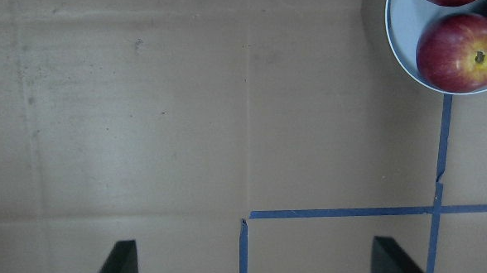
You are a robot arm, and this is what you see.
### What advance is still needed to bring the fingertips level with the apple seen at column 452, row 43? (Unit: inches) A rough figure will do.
9

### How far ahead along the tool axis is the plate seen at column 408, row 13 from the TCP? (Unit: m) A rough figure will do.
0.27

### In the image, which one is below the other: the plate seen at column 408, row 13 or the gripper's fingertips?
the gripper's fingertips

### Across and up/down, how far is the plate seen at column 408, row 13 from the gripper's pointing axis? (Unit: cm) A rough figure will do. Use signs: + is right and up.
+19, +14

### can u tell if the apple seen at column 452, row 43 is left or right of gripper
right

